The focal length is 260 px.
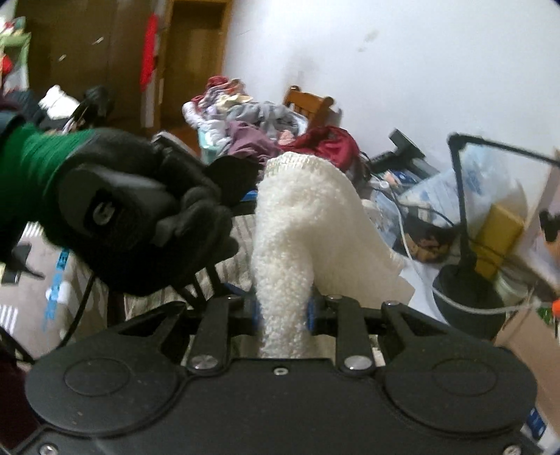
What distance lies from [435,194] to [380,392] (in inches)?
17.95

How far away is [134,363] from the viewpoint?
0.049 m

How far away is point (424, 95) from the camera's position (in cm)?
57.6

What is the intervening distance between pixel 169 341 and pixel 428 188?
480 millimetres

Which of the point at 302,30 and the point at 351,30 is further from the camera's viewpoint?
the point at 302,30

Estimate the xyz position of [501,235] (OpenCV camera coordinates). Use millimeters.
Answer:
(414, 20, 360)

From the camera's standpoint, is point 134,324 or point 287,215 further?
point 287,215

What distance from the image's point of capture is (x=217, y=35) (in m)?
2.787

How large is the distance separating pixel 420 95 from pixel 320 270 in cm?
71.1

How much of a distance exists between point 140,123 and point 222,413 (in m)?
3.491

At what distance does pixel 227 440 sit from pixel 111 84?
3.168 m

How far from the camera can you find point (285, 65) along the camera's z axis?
1.316 metres

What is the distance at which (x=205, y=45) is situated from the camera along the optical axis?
2824mm

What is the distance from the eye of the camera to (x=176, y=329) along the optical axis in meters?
0.072

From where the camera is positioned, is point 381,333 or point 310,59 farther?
point 310,59

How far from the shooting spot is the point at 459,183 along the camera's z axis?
13.59 inches

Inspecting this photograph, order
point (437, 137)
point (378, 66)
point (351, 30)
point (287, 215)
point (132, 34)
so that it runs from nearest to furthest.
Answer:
1. point (287, 215)
2. point (437, 137)
3. point (378, 66)
4. point (351, 30)
5. point (132, 34)

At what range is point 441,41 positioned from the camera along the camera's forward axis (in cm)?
46.7

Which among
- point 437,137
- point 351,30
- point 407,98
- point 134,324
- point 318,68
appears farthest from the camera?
point 318,68

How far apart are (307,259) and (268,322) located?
35mm

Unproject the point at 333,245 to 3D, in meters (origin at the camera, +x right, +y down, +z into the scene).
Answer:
(0.026, 0.010, 0.126)

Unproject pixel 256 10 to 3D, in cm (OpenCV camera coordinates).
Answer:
(-20.9, -183.7, 166.2)

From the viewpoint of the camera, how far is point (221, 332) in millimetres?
69
